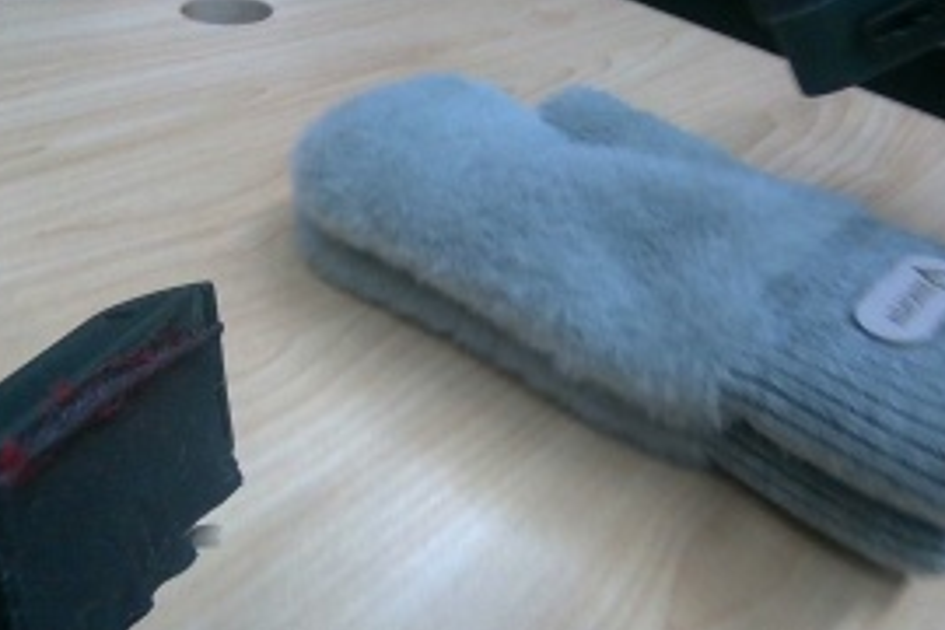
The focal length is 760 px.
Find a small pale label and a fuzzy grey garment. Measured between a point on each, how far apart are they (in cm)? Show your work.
Small pale label: at (904, 309), depth ≈ 18.0 cm
Fuzzy grey garment: at (663, 267), depth ≈ 18.9 cm
Difference in the image plane ≈ 5.7 cm
Depth difference = 18.9 - 18.0 = 0.9 cm
Distance = √(difference in the image plane² + depth difference²) = √(5.7² + 0.9²) = 5.8 cm
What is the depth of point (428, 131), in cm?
22.0
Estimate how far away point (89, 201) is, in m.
0.266
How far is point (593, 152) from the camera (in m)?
0.212
